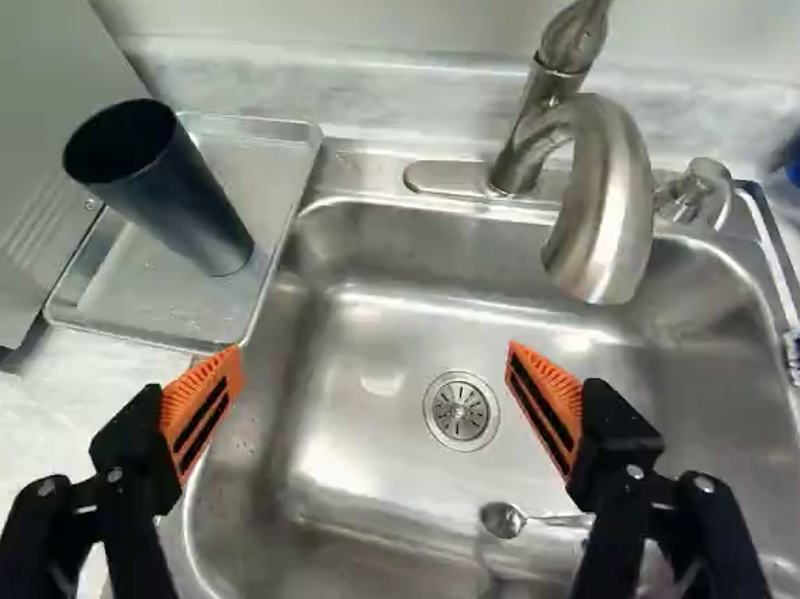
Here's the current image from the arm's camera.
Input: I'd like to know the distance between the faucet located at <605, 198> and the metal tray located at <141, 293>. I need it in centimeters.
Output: 43.7 cm.
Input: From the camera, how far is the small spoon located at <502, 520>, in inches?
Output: 17.6 in.
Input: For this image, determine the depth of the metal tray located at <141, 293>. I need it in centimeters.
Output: 37.9 cm.
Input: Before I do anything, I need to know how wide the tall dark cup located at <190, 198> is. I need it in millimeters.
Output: 79 mm.
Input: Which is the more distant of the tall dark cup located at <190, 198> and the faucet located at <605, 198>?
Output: The tall dark cup.
